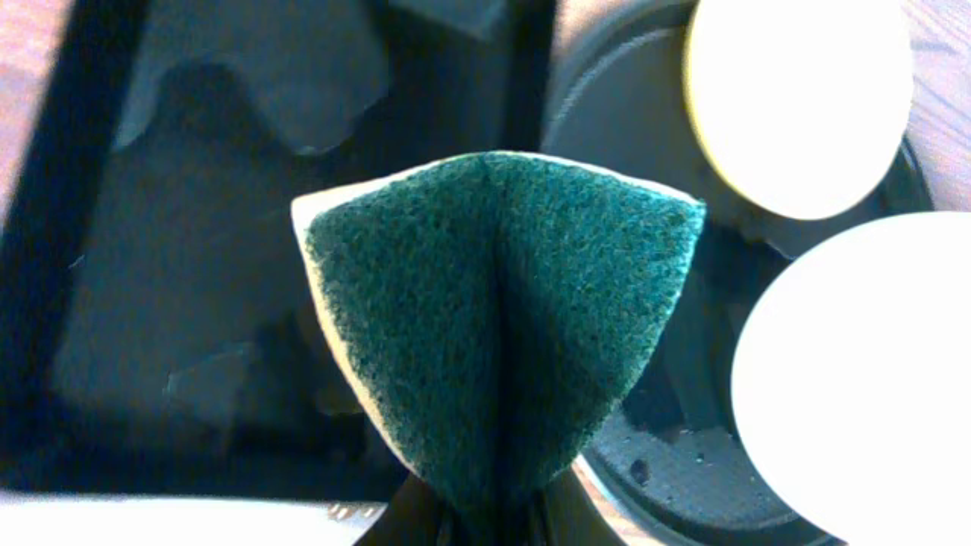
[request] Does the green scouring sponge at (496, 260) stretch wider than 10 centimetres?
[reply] Nope.
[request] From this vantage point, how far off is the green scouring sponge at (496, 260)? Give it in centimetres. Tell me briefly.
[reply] The depth of the green scouring sponge at (496, 260) is 7.9 centimetres.
